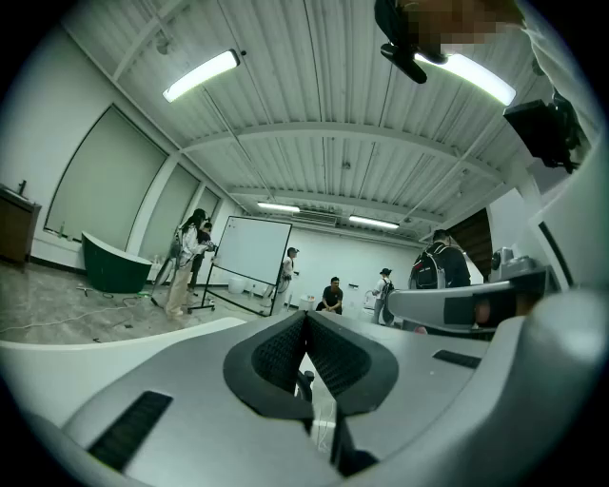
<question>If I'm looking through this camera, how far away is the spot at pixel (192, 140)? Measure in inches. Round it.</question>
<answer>Approx. 99 inches.</answer>
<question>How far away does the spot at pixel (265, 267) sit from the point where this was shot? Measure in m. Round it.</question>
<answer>Approx. 2.60 metres.</answer>
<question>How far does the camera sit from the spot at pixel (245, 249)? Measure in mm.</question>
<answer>Approx. 2738 millimetres.</answer>
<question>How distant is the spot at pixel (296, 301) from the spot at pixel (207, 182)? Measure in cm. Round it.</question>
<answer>Approx. 508 centimetres.</answer>
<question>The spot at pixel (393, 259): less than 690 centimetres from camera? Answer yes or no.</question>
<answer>Yes.</answer>
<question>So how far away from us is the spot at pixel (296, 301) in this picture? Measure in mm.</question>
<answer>Approx. 5199 millimetres.</answer>
